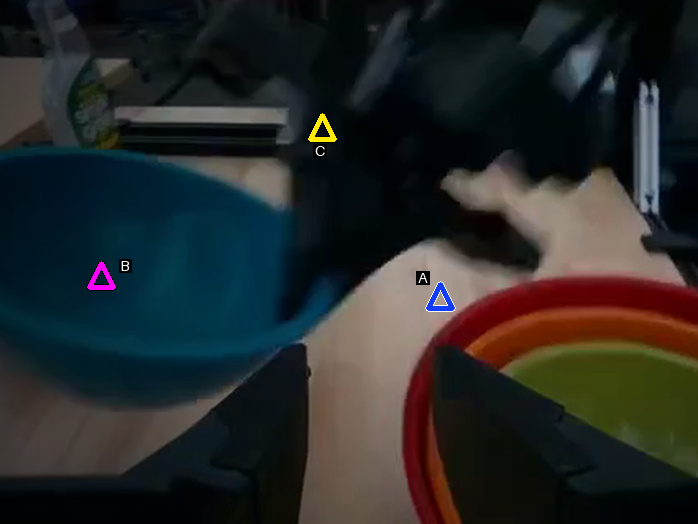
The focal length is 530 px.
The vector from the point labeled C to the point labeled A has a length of 31.1 centimeters.
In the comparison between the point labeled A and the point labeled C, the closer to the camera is the point labeled C.
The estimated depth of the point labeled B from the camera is 23.8 centimeters.
